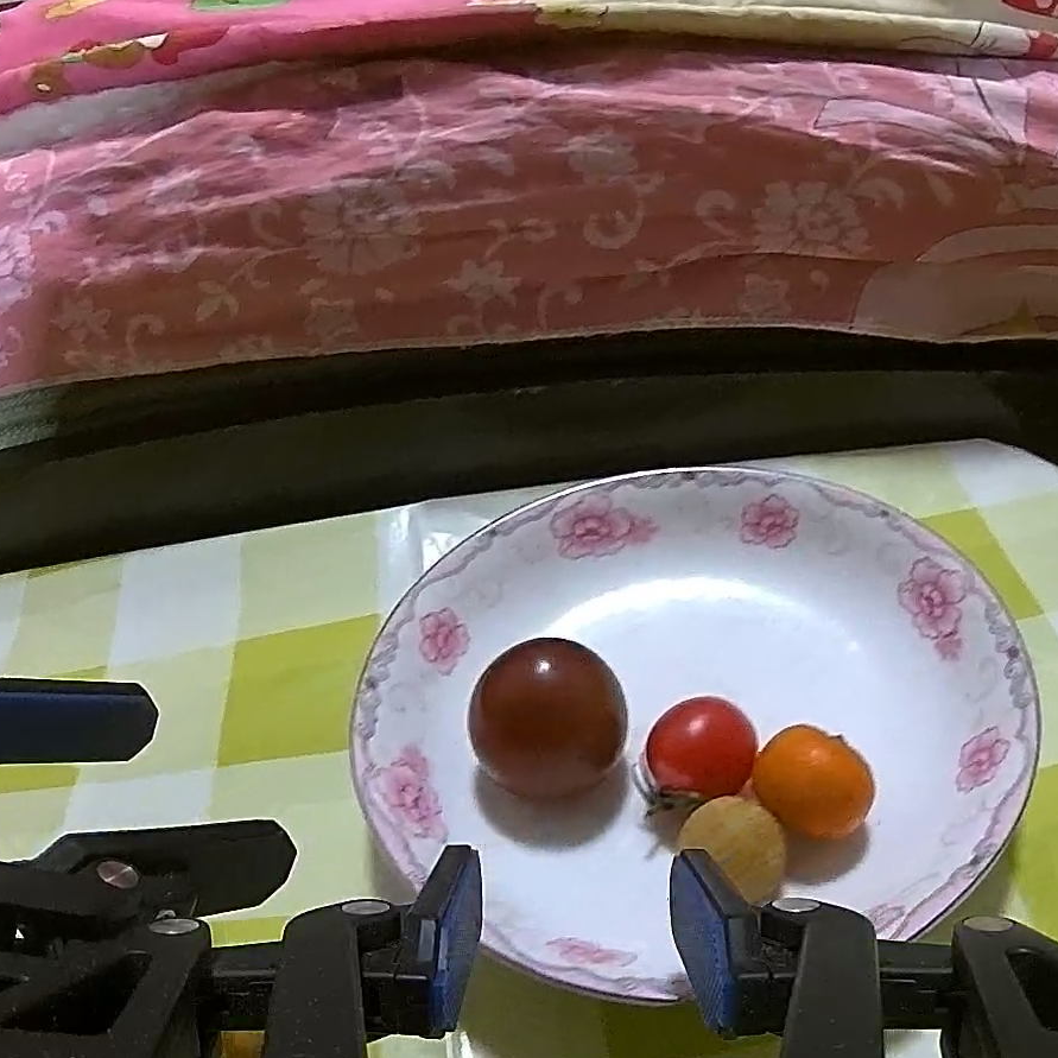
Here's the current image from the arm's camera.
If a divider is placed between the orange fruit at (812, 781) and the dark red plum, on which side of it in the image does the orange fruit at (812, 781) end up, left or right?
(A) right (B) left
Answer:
(A) right
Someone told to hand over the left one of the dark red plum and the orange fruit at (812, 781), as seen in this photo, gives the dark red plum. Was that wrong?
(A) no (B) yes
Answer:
(A) no
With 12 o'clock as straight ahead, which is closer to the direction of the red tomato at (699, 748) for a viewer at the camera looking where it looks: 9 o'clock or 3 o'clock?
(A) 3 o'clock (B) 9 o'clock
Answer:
(A) 3 o'clock
